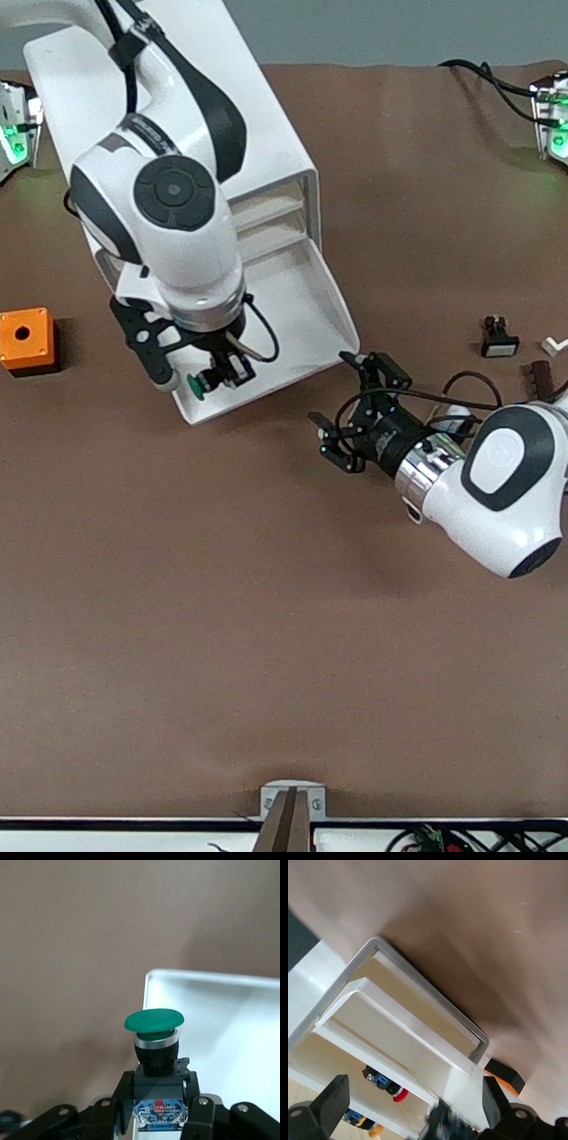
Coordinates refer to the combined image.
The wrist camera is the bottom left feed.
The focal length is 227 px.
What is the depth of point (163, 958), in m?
0.287
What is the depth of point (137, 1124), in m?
0.139
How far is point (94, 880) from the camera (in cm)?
27.6
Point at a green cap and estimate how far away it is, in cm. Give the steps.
Pixel: (155, 1021)
Edges: (125, 1027), (183, 1021)
Span in pixels = sqrt((183 - 125)^2 + (1027 - 1021)^2) = 58 px
True span ≈ 3.7 cm
Depth = focal length * true span / span in pixels = 227 * 3.7 / 58 = 14.5 cm
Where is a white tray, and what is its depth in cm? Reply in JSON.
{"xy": [260, 1035], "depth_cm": 26.6}
